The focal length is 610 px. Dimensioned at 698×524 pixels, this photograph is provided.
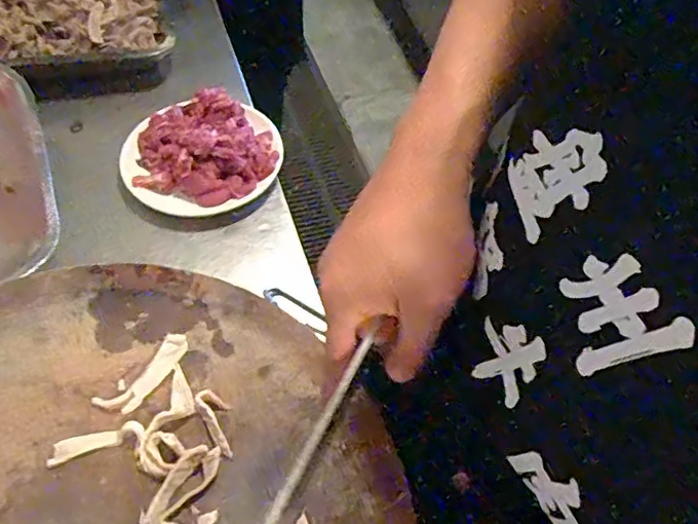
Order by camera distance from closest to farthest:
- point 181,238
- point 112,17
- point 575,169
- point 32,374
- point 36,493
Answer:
point 575,169, point 36,493, point 32,374, point 181,238, point 112,17

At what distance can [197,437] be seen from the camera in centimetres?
39.9

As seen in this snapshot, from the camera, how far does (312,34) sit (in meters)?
1.87

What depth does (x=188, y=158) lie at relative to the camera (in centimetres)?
58.2

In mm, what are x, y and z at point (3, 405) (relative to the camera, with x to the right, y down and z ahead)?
(-233, 97, 401)

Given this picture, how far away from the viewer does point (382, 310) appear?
30.6 cm

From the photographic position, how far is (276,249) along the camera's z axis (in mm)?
589

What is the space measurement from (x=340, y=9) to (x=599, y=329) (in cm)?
184.6

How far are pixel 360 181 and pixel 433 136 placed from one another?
38.45 inches

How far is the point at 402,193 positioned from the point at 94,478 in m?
0.27

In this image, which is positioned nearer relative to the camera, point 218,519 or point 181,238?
point 218,519

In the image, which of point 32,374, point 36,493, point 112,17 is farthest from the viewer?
point 112,17

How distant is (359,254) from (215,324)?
19.0cm

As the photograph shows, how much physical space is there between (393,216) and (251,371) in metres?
0.19

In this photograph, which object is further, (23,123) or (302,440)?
(23,123)

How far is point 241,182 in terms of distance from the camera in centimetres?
60.0

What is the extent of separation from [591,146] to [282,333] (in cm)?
27.7

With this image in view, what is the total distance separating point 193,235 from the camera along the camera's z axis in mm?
583

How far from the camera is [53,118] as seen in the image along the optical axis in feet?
2.06

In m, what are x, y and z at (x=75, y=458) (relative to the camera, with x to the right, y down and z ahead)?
(-0.177, 0.127, 0.387)

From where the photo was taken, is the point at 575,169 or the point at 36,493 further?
the point at 36,493

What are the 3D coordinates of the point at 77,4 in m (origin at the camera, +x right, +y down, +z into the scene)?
(-0.315, -0.298, 0.677)

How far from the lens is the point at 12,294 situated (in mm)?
446
